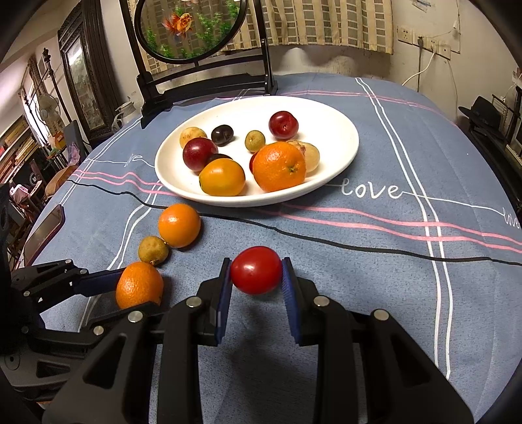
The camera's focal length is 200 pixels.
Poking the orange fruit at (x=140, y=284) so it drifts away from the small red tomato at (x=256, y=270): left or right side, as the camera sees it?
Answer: right
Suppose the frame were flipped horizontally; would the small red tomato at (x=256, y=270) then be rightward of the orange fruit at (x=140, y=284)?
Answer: no
